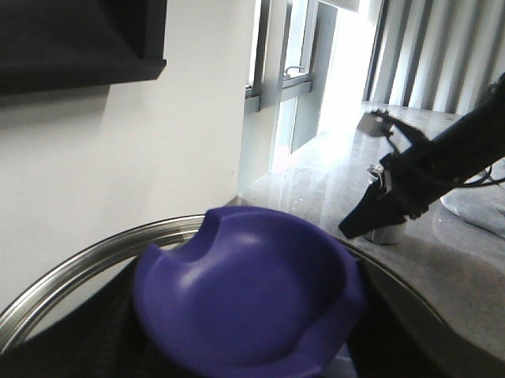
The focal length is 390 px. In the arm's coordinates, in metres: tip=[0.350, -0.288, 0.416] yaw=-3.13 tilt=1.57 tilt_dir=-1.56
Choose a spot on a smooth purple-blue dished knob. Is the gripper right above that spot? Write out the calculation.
Smooth purple-blue dished knob: pixel (260, 298)
Spot straight below the gripper: (251, 283)
Offset right in the picture ≈ 0.001 m
Offset up in the picture ≈ -0.018 m
Picture right, in the arm's axes = (cos(yaw), sin(yaw)) = (cos(-3.13), sin(-3.13)) = (-1.000, -0.012)
Picture up, in the arm's axes = (-sin(yaw), cos(yaw)) = (0.012, -1.000)
Move = offset right × picture right + offset up × picture up = 0.001 × (-1.000, -0.012) + (-0.018) × (0.012, -1.000) = (-0.001, 0.018) m
Target = tip + move = (0.350, -0.288) + (-0.001, 0.018) = (0.349, -0.270) m
Distance to move = √((-0.001)² + 0.018²) = 0.018 m
Lined up (within 0.02 m)? 0.018 < 0.02, so yes
